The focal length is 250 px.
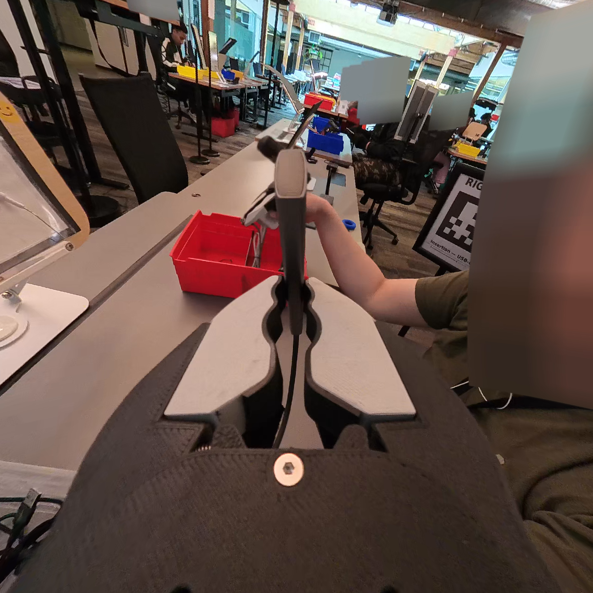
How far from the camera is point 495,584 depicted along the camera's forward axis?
0.122ft

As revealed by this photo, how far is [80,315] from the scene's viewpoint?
0.465 metres

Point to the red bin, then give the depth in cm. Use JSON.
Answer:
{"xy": [211, 266], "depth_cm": 49.8}

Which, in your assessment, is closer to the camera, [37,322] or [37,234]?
[37,234]

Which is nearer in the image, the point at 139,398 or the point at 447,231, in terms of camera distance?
the point at 139,398

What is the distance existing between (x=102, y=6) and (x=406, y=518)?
2.794 meters

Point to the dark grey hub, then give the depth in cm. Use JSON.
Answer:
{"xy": [290, 224], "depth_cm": 8.5}

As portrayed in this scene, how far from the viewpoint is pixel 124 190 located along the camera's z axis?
7.643 ft

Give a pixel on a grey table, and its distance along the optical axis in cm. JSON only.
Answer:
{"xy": [96, 337], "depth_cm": 43.7}

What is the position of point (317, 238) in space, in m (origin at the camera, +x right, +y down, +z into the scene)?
(0.074, -0.205, 0.883)

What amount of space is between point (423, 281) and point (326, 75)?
19.416 ft

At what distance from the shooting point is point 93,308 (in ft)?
1.581

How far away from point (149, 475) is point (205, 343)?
0.129ft

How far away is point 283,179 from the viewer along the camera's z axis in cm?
7.9

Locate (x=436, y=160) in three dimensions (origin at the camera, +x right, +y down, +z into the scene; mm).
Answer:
(2373, -2295, 4206)

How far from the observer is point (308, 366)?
7.6 cm

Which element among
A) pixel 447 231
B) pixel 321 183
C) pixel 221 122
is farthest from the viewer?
pixel 221 122

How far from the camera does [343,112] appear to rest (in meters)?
3.602

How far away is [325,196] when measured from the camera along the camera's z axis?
122.5 centimetres

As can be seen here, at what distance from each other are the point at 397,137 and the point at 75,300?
1.955 meters
